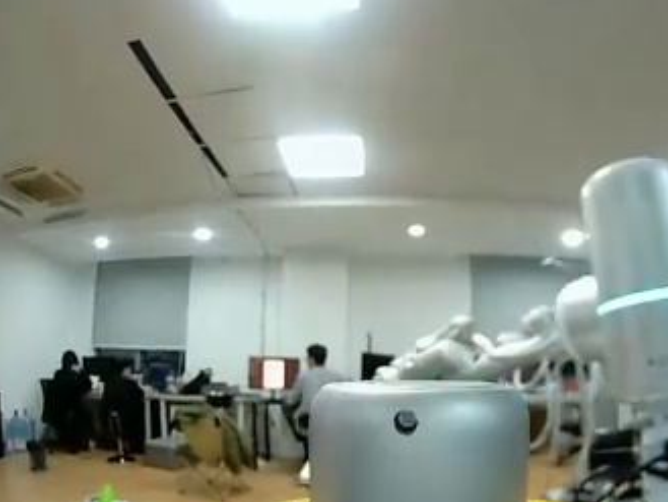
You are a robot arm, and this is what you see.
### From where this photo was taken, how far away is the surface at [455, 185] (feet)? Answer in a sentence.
It's 11.9 feet away.

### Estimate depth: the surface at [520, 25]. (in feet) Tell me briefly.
Approximately 5.8 feet.

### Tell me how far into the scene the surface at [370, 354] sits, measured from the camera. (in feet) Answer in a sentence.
I'd estimate 14.1 feet.

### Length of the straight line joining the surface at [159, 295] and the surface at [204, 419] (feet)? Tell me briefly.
About 7.8 feet apart.

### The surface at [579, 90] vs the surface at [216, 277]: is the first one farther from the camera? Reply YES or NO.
NO

